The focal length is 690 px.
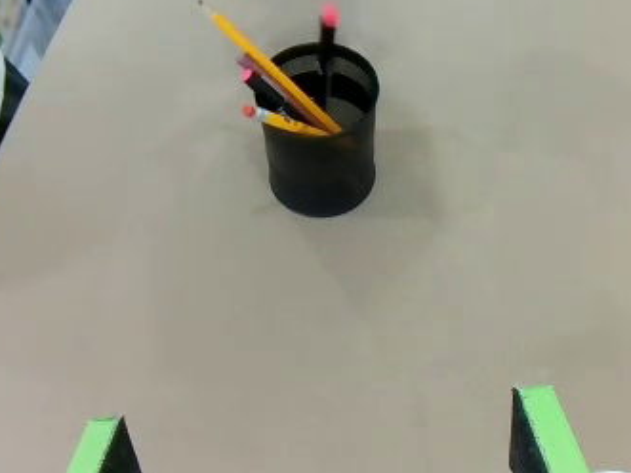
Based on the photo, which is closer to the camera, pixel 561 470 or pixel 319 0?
pixel 561 470

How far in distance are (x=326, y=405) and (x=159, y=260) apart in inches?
6.51

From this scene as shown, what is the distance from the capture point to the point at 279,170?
49.0 centimetres

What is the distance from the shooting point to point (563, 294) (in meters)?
0.476

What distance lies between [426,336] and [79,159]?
1.035ft

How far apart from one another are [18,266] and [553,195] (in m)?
0.420

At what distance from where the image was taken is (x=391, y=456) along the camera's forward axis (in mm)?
428

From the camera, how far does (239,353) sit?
468 millimetres

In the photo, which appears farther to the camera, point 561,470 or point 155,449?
point 155,449

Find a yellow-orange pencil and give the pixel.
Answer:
(265, 65)

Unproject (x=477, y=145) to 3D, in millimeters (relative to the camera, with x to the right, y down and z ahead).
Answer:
(130, -72, 541)

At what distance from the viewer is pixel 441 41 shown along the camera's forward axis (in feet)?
1.963

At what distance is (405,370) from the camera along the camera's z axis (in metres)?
0.456

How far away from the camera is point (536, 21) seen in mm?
607

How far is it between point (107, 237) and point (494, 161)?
0.308 meters

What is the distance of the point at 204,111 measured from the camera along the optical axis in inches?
22.50

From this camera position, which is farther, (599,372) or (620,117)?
(620,117)

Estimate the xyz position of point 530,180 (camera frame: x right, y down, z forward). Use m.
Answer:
(0.169, -0.044, 0.524)
